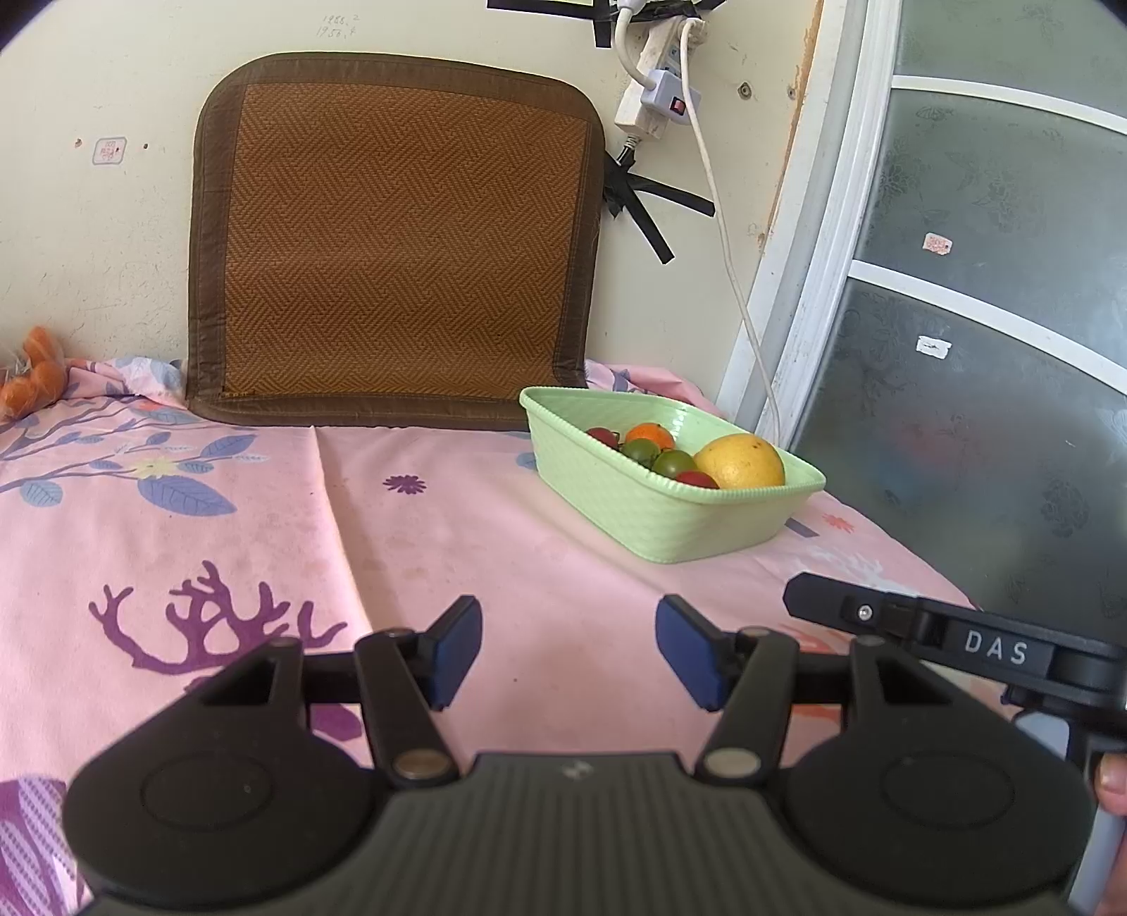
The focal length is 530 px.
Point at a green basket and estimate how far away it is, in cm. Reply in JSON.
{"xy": [663, 520], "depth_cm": 26.5}
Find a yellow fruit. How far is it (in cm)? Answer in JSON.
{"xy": [741, 459], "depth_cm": 30.6}
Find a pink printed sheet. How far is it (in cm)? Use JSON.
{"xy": [166, 539], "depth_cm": 18.8}
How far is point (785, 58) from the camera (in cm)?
49.1
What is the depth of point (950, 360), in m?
0.440
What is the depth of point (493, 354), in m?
0.499
